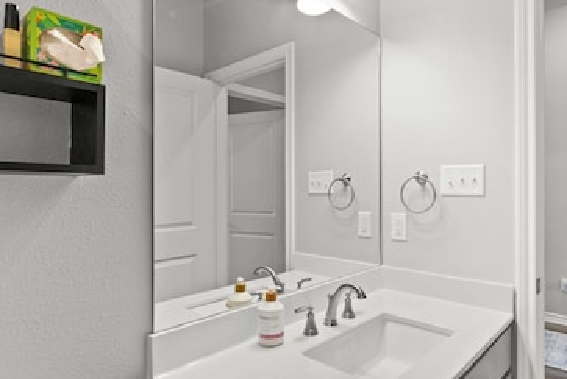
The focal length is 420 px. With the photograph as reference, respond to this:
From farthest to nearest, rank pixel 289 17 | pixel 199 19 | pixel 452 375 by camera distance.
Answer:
pixel 289 17
pixel 199 19
pixel 452 375

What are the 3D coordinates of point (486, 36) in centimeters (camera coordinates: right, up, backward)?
(76, 57, -151)

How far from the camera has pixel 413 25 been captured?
5.74 feet

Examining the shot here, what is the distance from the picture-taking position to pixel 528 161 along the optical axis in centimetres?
138

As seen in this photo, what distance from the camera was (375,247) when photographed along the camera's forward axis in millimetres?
1827

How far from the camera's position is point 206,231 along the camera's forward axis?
1.24 meters

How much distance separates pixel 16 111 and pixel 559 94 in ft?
12.9

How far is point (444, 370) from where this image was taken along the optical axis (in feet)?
3.27

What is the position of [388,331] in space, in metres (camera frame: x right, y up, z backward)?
(0.40, -0.53, -1.50)

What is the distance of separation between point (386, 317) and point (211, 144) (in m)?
0.89

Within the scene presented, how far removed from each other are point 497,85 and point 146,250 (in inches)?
51.4

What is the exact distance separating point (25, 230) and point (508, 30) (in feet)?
5.19

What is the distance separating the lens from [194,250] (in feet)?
3.96

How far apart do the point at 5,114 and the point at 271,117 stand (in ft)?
2.58

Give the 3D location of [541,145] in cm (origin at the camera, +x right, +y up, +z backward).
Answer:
(91, 15, -139)

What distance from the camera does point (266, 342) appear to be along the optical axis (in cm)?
120

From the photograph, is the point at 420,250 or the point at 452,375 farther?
the point at 420,250

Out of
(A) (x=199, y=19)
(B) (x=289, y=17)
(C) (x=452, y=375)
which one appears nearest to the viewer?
(C) (x=452, y=375)

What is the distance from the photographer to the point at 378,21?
6.18 feet

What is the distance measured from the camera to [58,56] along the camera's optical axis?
0.86 m

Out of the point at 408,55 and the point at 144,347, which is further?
the point at 408,55

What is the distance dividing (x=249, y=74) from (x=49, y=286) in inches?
33.5

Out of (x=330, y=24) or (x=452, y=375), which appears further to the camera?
(x=330, y=24)
